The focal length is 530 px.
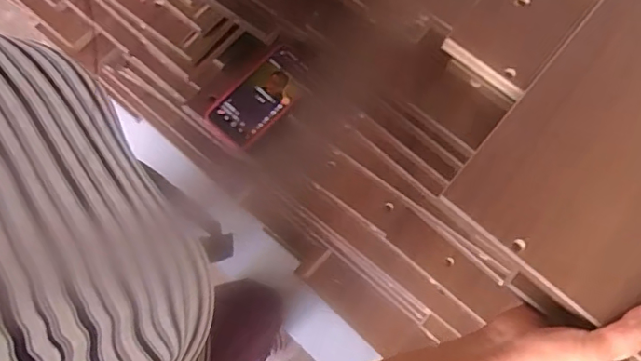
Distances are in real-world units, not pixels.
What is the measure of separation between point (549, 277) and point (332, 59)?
12.77 inches

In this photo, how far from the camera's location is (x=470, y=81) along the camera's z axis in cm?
52.7

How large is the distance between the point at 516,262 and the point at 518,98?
158 millimetres

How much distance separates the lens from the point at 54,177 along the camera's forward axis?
29.5 cm

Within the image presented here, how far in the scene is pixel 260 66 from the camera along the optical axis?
74.6cm

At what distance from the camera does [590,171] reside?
45.9 cm

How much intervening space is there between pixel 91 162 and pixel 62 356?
13.2 centimetres

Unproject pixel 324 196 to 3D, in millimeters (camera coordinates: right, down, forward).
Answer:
(6, 22, 713)

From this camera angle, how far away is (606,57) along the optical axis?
502 millimetres

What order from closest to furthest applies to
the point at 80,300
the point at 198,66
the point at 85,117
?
the point at 80,300 < the point at 85,117 < the point at 198,66

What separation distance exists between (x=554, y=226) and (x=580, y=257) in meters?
0.031

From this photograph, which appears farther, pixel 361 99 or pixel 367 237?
pixel 367 237

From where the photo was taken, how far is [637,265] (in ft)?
1.404

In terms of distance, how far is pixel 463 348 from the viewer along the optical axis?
42.0cm

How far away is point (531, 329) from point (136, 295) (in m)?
0.308

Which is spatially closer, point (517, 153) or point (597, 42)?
point (517, 153)

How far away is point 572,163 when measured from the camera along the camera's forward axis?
46.1cm

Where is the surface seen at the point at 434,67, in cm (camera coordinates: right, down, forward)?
(11.7, -11.6, 53.9)

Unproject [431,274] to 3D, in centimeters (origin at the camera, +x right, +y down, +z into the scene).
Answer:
(14.7, 12.3, 69.4)

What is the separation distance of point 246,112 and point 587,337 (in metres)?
0.496

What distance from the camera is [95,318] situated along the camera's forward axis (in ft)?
0.864

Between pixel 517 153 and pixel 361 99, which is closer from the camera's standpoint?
pixel 517 153

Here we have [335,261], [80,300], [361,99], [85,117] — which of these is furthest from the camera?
[335,261]
